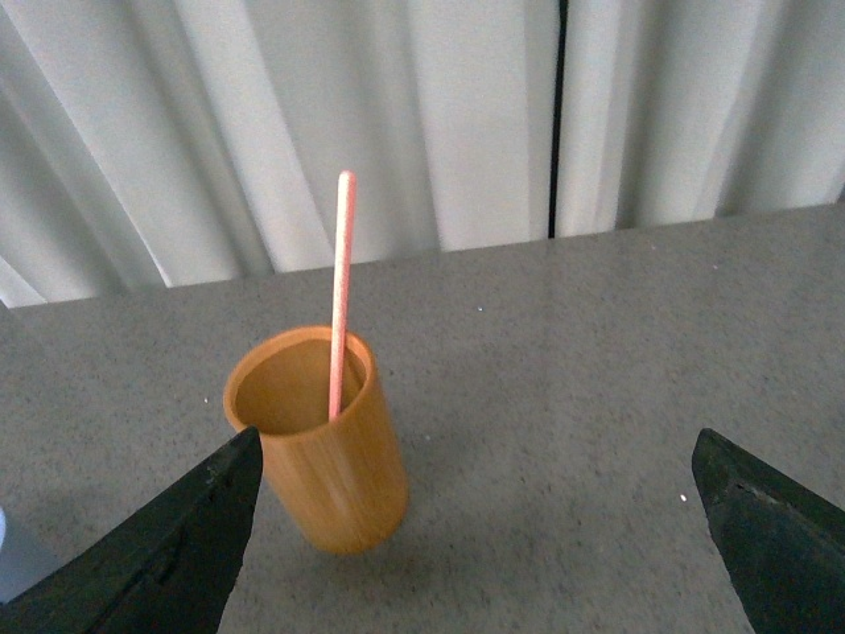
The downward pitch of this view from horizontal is 40 degrees.
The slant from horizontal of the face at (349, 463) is 89 degrees.
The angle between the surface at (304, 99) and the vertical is 3 degrees.
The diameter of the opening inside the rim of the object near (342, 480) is 72 mm.
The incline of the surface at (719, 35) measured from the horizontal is 88 degrees.
